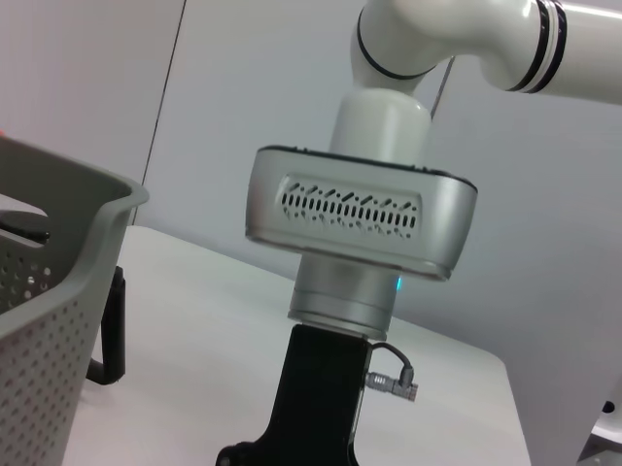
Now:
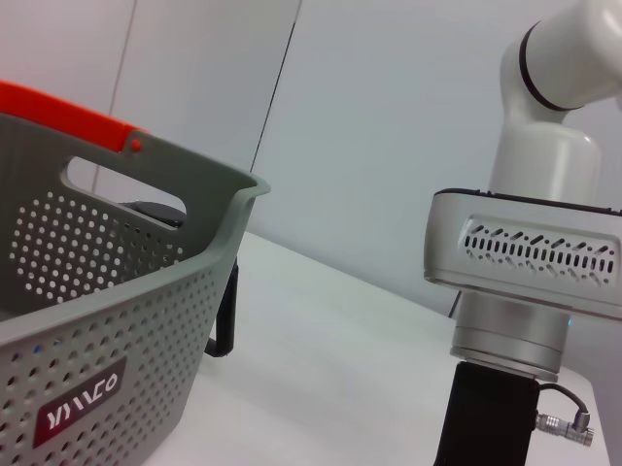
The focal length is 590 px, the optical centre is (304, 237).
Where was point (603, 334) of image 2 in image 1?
[511, 313]
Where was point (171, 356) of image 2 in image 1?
[31, 410]
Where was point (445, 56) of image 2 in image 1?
[346, 36]
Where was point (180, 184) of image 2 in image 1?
[41, 194]
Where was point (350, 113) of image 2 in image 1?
[251, 97]
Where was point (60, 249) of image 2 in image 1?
out of view
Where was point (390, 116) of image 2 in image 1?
[293, 99]
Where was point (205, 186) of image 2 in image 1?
[72, 195]
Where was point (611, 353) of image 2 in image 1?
[520, 331]
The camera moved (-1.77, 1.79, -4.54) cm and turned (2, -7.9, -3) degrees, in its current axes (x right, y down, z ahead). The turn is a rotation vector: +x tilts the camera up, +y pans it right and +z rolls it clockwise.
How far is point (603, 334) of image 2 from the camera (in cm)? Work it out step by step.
Same point in image 1: (511, 313)
Lens distortion: small
Without the rotation = (511, 313) rotated by (-2, 7.9, 3) degrees = (604, 353)
Parallax in y = 353 - 334 = 19 px
Pixels from centre = 353 - 237 = 116 px
Depth = (focal length * move down - pixels from centre * move ahead) / parallax = (590 * 1.79 - 116 * (-4.54)) / 19 = (1056.1 - (-526.64)) / 19 = 1582.74 / 19 = 83.3 cm
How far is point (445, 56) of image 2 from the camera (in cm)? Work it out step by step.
Same point in image 1: (346, 36)
Lens distortion: small
Without the rotation = (346, 36) rotated by (-2, 7.9, 3) degrees = (438, 59)
Parallax in x = 438 - 445 = -7 px, too small to triangulate
Depth ~ 84.9 cm
